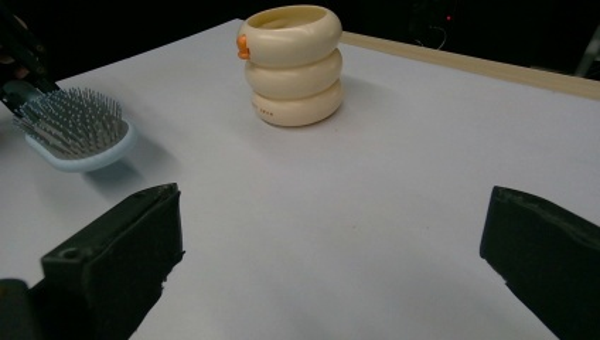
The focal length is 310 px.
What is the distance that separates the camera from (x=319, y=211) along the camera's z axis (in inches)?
9.34

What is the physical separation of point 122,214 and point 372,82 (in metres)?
0.361

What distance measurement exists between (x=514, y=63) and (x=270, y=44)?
4.634 ft

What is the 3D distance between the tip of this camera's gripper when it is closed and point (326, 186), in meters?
0.145

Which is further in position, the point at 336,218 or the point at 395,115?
the point at 395,115

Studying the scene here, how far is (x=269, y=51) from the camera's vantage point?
0.272 meters

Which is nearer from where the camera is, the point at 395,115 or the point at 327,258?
the point at 327,258

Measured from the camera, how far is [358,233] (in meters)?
0.218

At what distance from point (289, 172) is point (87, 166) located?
0.165 metres

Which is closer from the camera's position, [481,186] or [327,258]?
[327,258]

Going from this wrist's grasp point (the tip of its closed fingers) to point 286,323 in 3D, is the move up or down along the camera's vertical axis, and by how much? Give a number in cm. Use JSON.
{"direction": "down", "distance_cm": 8.2}

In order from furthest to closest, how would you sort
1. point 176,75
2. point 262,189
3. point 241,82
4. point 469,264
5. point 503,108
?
point 176,75, point 241,82, point 503,108, point 262,189, point 469,264

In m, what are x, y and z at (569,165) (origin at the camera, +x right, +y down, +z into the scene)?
(0.215, -0.004, 0.243)

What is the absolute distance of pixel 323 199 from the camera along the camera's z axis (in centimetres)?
24.7

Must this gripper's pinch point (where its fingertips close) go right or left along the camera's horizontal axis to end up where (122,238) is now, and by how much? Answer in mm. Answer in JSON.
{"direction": "left", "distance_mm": 45}

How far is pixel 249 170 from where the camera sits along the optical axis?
0.932ft

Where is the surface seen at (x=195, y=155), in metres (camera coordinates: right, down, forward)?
(-0.105, -0.015, 0.312)

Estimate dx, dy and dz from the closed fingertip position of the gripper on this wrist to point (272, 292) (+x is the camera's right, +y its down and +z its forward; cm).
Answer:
(-2.6, 7.0, 7.9)

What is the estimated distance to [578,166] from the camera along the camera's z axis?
24.1 centimetres

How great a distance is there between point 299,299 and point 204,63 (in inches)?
17.07

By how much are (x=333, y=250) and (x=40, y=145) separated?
0.257 meters

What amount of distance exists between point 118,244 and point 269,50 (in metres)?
0.242

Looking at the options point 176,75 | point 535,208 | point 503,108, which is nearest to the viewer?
point 535,208

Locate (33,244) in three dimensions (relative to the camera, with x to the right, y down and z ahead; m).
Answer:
(-0.215, 0.060, 0.247)

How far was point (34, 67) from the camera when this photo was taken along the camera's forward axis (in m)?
0.307

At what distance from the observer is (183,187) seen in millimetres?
277

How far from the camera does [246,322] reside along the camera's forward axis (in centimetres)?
18.0
